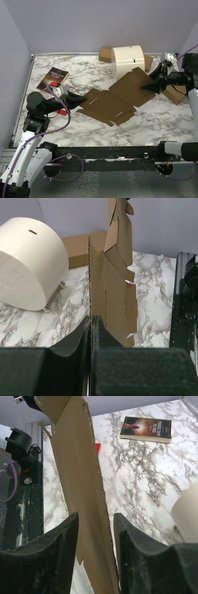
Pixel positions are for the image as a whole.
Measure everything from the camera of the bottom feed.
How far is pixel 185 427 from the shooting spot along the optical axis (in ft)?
2.29

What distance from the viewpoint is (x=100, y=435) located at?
725 millimetres

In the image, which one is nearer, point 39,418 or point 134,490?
point 134,490

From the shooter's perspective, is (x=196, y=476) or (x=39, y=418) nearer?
(x=196, y=476)

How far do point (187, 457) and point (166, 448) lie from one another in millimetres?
86

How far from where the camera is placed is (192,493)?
31.2 centimetres

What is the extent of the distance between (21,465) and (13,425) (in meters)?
0.33

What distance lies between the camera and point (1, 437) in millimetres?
525

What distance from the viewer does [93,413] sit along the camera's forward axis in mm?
830

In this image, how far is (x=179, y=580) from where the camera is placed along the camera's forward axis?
0.107 feet

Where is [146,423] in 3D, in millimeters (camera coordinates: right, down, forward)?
(211, -318, 717)

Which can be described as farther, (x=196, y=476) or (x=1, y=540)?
(x=196, y=476)

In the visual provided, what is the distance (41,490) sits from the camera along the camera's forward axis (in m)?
0.61

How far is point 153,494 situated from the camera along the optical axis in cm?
54.5

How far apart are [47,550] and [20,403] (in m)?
0.87

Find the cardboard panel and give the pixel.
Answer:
(80,478)

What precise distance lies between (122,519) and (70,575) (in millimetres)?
53

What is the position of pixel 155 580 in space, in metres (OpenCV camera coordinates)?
(0.017, 0.025, 0.047)
